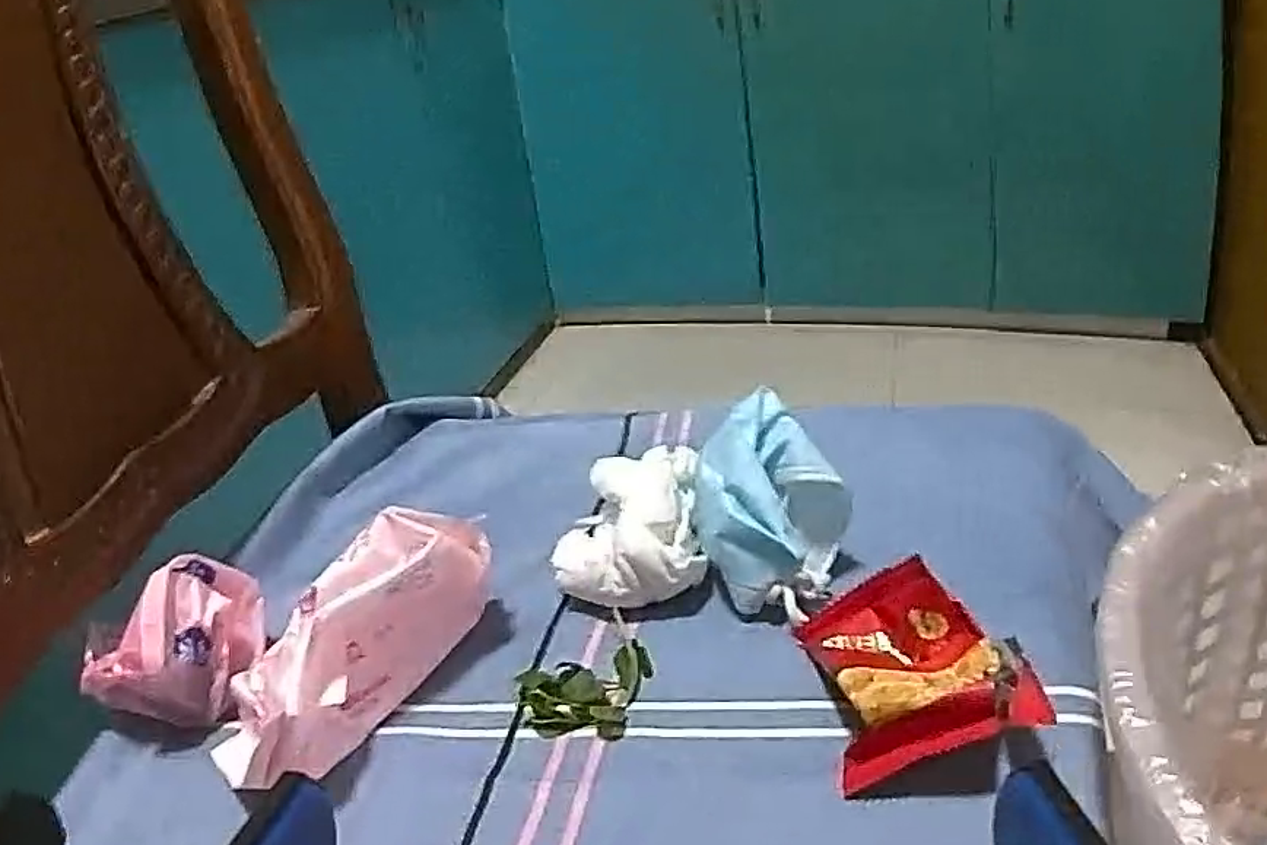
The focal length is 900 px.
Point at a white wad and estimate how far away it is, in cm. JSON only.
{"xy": [634, 545], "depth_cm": 35.4}
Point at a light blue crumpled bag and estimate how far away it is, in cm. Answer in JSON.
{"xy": [772, 494], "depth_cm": 34.4}
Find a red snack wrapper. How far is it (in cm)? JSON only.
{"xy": [918, 676], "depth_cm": 29.2}
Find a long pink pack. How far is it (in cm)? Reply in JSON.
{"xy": [378, 632], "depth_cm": 32.6}
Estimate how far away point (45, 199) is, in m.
0.308
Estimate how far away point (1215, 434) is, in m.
1.225
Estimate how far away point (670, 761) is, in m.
0.303
